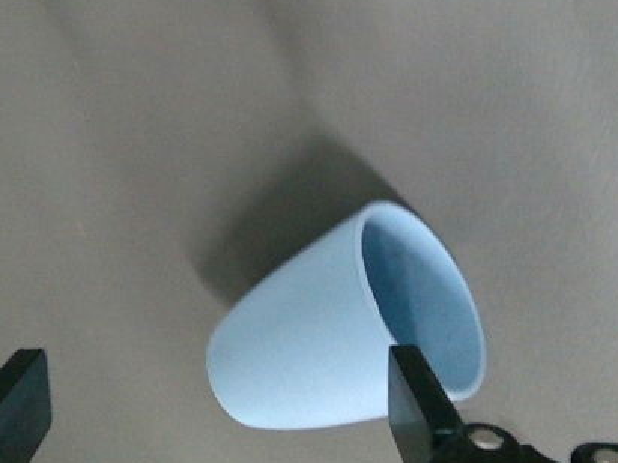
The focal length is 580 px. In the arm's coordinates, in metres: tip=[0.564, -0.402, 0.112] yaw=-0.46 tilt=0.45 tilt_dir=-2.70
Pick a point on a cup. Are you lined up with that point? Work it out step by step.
Cup: at (331, 325)
Where the gripper would land: (306, 199)
Error right in the picture ≈ 0.023 m
Error up in the picture ≈ -0.014 m
Picture right, in the arm's axes = (cos(yaw), sin(yaw)) = (cos(-0.46), sin(-0.46)) = (0.896, -0.444)
Picture up, in the arm's axes = (-sin(yaw), cos(yaw)) = (0.444, 0.896)
Move = error right * picture right + error up * picture up = 0.023 * (0.896, -0.444) + (-0.014) * (0.444, 0.896) = (0.014, -0.023) m
New position = tip + move = (0.564, -0.402) + (0.014, -0.023) = (0.578, -0.425) m
Distance to move = sqrt(0.014^2 + (-0.023)^2) = 0.027 m
Lined up (within 0.02 m)? 0.027 >= 0.02, so no
